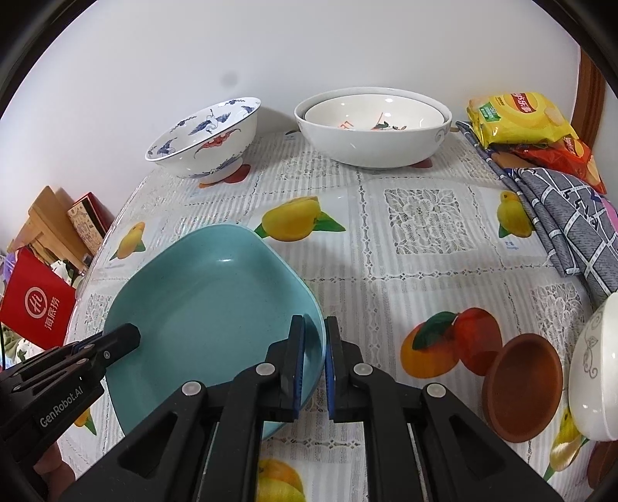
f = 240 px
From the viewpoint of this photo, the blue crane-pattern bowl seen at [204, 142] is 218 mm away.
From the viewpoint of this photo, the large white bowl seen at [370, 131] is 186 mm away.
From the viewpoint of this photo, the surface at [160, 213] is 284 mm away.
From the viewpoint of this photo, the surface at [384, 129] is 301 mm away.
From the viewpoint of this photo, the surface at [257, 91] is 312 mm away.
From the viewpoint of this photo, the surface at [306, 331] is 117 mm away.
